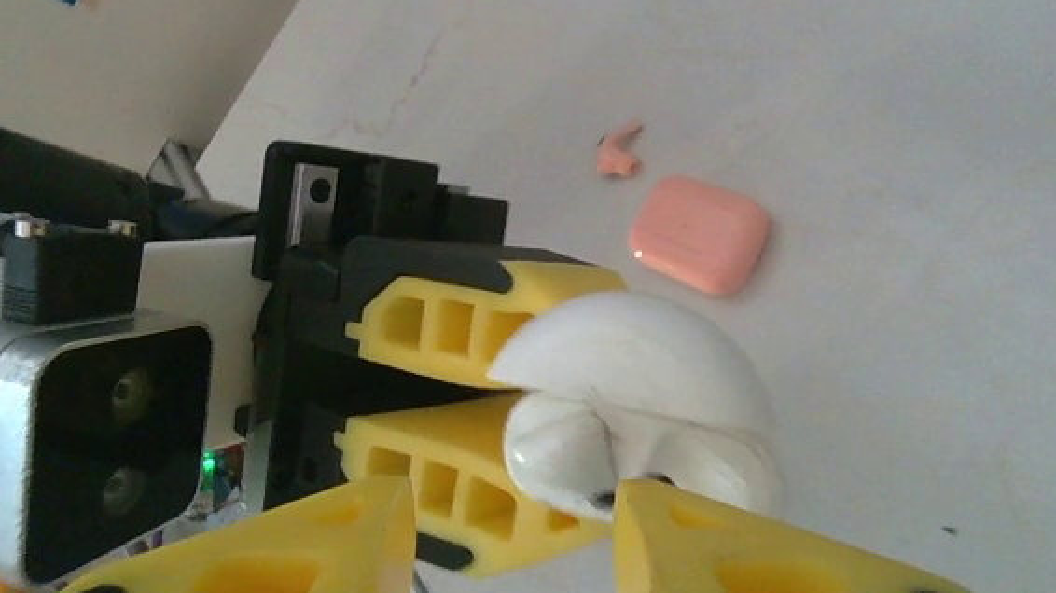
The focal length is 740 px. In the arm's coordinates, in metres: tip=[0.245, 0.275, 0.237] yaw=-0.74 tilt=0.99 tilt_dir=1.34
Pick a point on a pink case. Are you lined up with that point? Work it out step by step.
Pink case: at (700, 234)
Spot straight below the gripper: (879, 514)
Gap right in the image ≈ -0.051 m
Gap up in the image ≈ 0.114 m
Image right, in the arm's axes = (cos(yaw), sin(yaw)) = (cos(-0.74), sin(-0.74)) = (0.738, -0.674)
Image up, in the arm's axes = (-sin(yaw), cos(yaw)) = (0.674, 0.738)
Move = gap right · image right + gap up · image up = -0.051 · (0.738, -0.674) + 0.114 · (0.674, 0.738) = (0.039, 0.119) m
New position = tip + move = (0.245, 0.275) + (0.039, 0.119) = (0.284, 0.394) m
Length of the move = √(0.039² + 0.119²) = 0.125 m
Lined up (within 0.02 m)? 0.125 ≥ 0.02, so no
